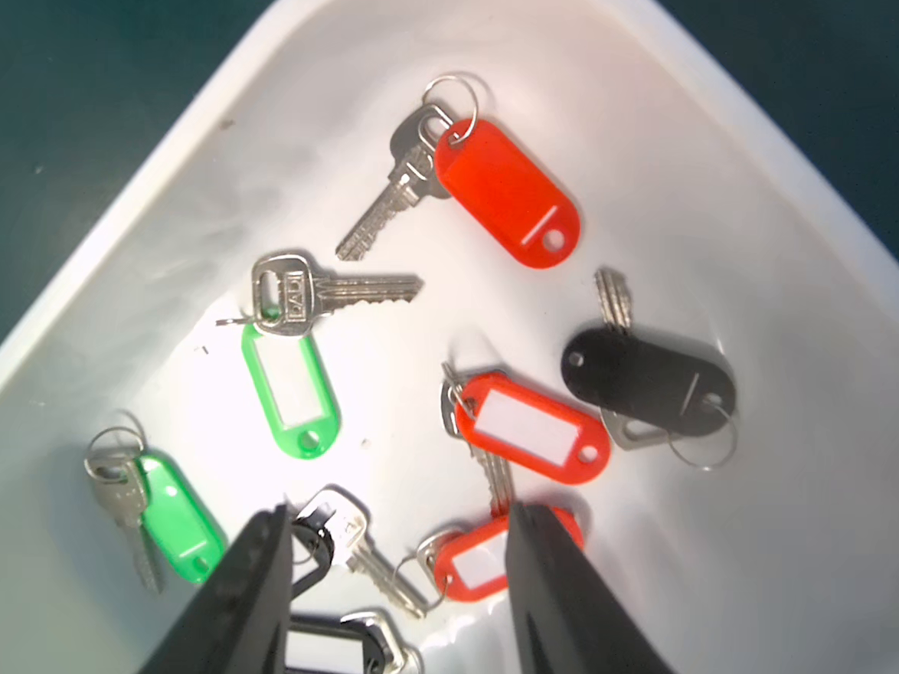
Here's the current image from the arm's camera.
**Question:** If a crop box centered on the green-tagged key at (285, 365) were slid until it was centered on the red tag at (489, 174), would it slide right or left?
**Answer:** right

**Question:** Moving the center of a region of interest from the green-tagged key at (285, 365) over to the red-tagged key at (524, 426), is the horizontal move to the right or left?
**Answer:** right

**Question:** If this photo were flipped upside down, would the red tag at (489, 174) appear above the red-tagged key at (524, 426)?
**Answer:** no

